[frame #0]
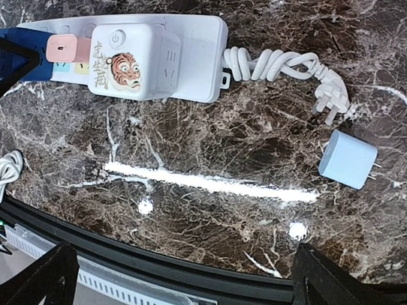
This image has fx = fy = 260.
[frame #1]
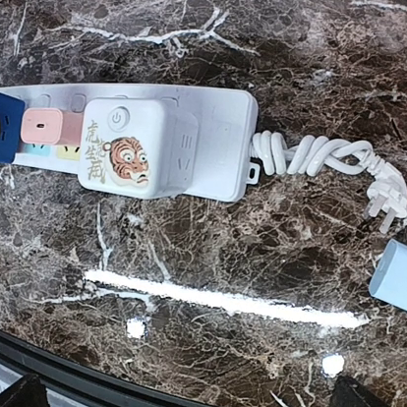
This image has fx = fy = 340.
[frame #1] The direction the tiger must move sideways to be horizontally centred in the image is right.
